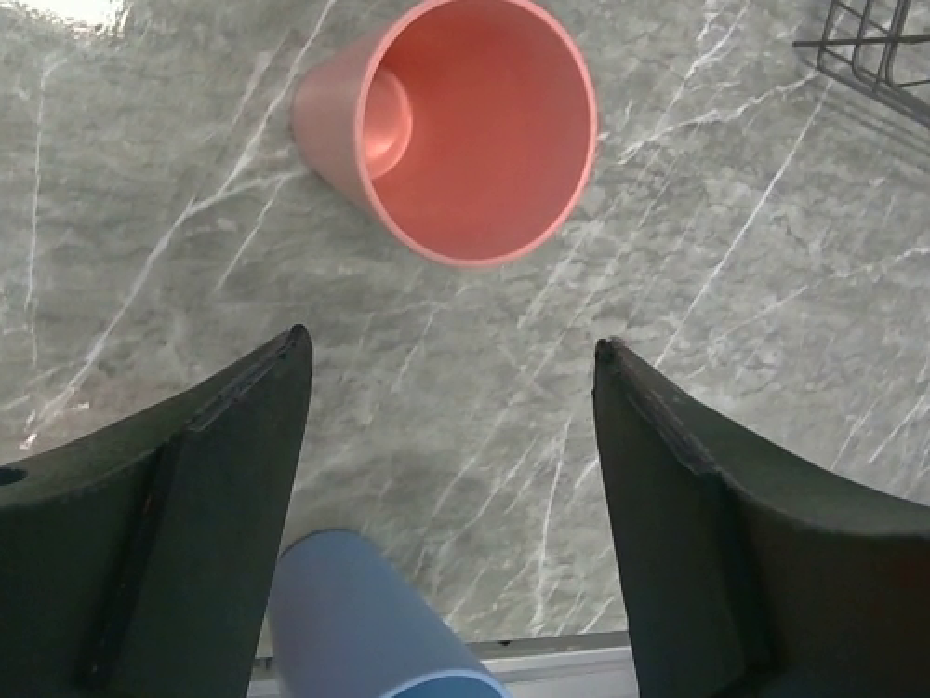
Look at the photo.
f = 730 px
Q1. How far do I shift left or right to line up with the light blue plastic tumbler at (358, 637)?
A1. Left: 4.3 centimetres.

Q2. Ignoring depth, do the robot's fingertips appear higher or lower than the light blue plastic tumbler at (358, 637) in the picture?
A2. Higher.

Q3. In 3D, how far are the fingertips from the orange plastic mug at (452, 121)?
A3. About 19.4 centimetres.

